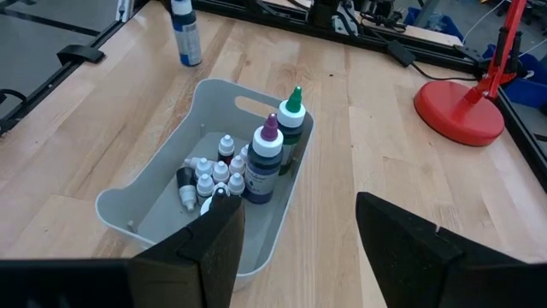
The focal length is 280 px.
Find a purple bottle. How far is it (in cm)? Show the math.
Position in the image: (265, 155)
Edges: (248, 156), (281, 160)
Apparent size = sqrt((281 - 248)^2 + (160 - 156)^2) = 33 px
Physical size ≈ 3.2 cm
Distance = focal length * physical size / apparent size = 280 * 3.2 / 33 = 27.2 cm
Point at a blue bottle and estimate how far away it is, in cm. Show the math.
Position in the image: (185, 25)
Edges: (175, 34), (196, 30)
Apparent size = sqrt((196 - 175)^2 + (34 - 30)^2) = 21 px
Physical size ≈ 3.1 cm
Distance = focal length * physical size / apparent size = 280 * 3.1 / 21 = 41.3 cm
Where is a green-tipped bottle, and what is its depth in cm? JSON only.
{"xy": [291, 111], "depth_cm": 26.8}
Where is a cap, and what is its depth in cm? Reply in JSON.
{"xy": [236, 184], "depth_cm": 28.0}
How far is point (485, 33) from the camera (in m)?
2.846
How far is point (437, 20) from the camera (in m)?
2.576
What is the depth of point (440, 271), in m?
0.060
